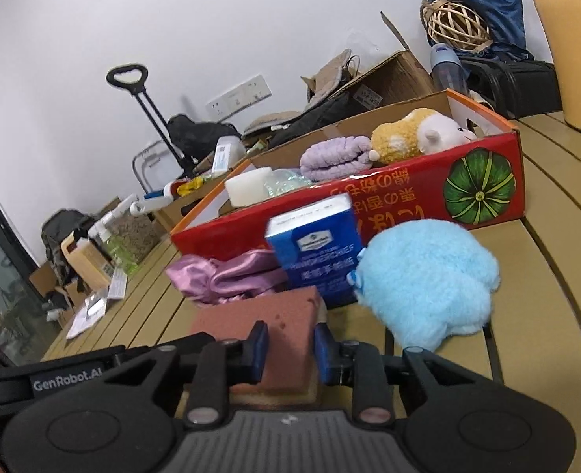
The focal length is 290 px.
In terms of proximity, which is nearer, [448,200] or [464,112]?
[448,200]

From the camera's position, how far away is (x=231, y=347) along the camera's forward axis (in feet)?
0.308

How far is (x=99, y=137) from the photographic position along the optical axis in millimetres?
1159

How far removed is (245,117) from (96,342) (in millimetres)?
888

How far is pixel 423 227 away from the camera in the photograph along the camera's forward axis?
0.159 meters

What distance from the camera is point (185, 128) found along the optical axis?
0.843 meters

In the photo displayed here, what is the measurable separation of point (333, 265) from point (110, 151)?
56.16 inches

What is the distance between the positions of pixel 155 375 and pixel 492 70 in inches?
20.21

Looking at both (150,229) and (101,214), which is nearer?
(150,229)

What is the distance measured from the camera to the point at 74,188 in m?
1.367

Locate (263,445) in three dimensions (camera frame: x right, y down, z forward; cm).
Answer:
(-0.5, 3.9, 4.5)

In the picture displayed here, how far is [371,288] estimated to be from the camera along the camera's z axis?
15.2 cm

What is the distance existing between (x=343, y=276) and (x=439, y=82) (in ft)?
1.618

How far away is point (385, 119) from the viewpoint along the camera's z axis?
35.7cm

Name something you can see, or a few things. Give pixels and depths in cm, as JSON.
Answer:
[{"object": "purple towel", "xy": [335, 157], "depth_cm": 35.3}, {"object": "blue tissue box", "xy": [317, 252], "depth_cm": 17.4}, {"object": "light-blue plush", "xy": [424, 284], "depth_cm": 13.3}, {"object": "red cardboard box", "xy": [408, 197], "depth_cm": 19.0}, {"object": "white roll", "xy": [248, 185], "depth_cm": 33.1}, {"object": "yellow-white plush", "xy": [420, 134], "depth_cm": 28.1}]

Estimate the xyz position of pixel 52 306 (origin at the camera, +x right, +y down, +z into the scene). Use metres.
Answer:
(-1.228, 0.329, 1.108)

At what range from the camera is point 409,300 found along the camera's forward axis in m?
0.133

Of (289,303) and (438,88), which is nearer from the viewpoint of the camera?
(289,303)
